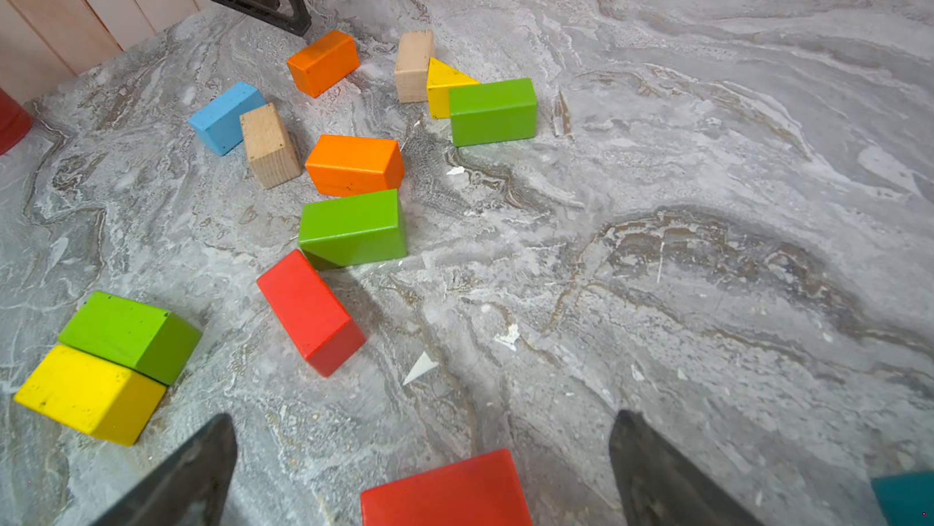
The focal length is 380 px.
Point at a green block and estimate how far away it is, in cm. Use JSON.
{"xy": [134, 334], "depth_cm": 20.3}
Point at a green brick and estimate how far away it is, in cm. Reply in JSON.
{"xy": [495, 110], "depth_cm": 26.5}
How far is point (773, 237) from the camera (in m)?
0.209
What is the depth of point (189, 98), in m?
0.393
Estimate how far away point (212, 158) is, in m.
0.329
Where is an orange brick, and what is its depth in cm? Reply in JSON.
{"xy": [324, 63], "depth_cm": 34.9}
